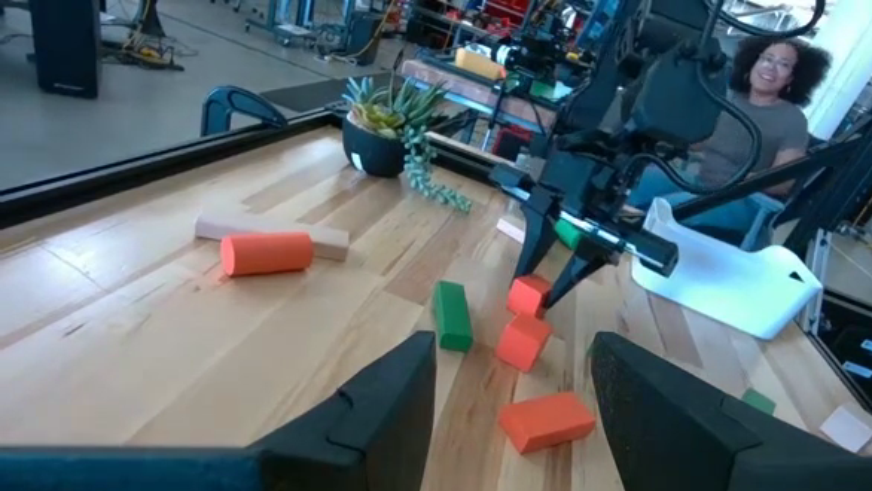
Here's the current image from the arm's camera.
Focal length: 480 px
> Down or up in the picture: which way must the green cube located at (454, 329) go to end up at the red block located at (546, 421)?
Down.
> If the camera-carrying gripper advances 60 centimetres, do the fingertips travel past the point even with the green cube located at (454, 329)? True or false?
True.
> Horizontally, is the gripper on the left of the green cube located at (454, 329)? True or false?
False.
